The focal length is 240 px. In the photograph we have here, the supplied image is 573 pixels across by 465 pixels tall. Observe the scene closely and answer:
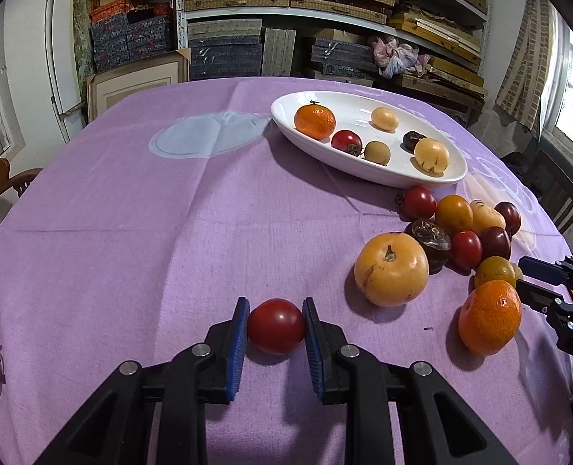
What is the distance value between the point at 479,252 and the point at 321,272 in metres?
0.13

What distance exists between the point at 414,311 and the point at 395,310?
0.047ft

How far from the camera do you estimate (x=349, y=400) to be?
56 mm

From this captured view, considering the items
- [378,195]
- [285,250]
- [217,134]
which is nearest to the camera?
[285,250]

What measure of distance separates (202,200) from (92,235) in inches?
4.13

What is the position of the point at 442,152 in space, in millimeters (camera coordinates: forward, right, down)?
(226, 178, -93)

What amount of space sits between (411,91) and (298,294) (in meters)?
1.48

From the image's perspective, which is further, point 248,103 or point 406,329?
point 248,103

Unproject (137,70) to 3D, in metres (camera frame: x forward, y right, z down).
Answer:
(0.886, -0.767, -0.869)

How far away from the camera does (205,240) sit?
0.17 metres

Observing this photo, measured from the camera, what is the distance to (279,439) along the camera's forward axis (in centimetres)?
8.5

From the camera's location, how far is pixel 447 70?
0.98 metres

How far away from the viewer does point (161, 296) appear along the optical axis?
0.435 feet

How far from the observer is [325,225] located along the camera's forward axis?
18.3 cm

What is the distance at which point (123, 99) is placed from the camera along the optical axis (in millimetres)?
478

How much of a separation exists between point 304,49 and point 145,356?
59.72 inches

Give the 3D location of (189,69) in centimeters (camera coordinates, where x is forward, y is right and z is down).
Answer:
(100.9, -50.1, -87.8)

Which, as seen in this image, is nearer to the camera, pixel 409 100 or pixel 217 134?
pixel 217 134

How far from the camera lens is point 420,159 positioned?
24.2 cm

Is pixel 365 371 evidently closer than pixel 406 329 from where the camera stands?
Yes

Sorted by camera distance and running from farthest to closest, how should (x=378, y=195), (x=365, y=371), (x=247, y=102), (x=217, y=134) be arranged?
(x=247, y=102) → (x=217, y=134) → (x=378, y=195) → (x=365, y=371)

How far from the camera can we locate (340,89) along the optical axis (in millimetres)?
524
